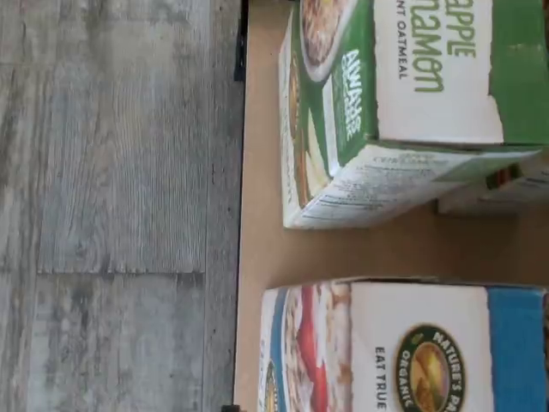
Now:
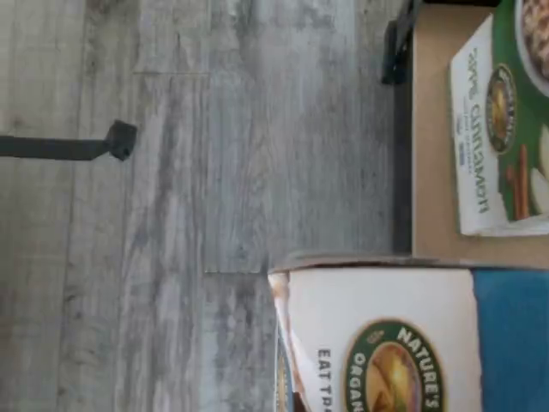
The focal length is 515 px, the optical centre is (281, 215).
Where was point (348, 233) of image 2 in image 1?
[196, 231]
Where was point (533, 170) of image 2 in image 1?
[306, 153]
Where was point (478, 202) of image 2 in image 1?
[288, 193]
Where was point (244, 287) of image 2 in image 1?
[81, 287]
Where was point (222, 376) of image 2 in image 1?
[53, 382]
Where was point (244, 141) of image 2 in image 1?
[88, 134]
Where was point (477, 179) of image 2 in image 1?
[287, 169]
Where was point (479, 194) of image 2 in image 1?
[288, 184]
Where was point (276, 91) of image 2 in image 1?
[126, 84]
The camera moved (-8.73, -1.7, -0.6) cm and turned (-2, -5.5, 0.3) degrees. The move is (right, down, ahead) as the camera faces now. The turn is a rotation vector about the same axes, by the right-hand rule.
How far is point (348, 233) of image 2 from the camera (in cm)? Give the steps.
In image 1: (196, 231)
Lens distortion: small
Corrected for the turn = (196, 231) rotated by (2, 5.5, -0.3) degrees = (246, 213)
Shift in x = 246 − 348 = -102 px
Pixels from centre = 246 − 281 = -35 px
Depth = (focal length × move right − pixels from centre × move ahead) / shift = (515 × (-8.73) − (-35) × (-0.6)) / (-102) = (-4495.95 − 21) / (-102) = -4516.95 / (-102) = 44.3 cm
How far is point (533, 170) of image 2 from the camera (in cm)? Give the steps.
In image 1: (306, 153)
Lens distortion: small
Corrected for the turn = (306, 153) rotated by (2, 5.5, -0.3) degrees = (356, 134)
Shift in x = 356 − 533 = -177 px
Pixels from centre = 356 − 281 = 75 px
Depth = (focal length × move right − pixels from centre × move ahead) / shift = (515 × (-8.73) − 75 × (-0.6)) / (-177) = (-4495.95 − (-45)) / (-177) = -4450.95 / (-177) = 25.1 cm
